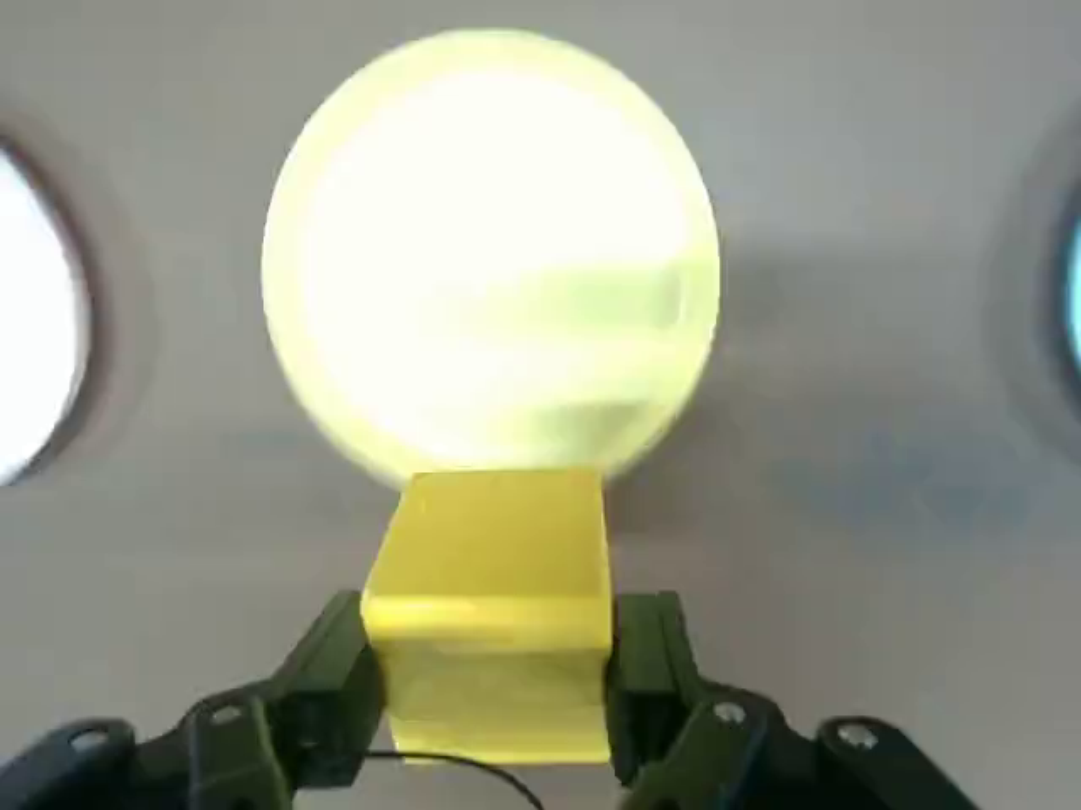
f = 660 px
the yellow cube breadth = 45 mm
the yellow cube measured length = 64 mm
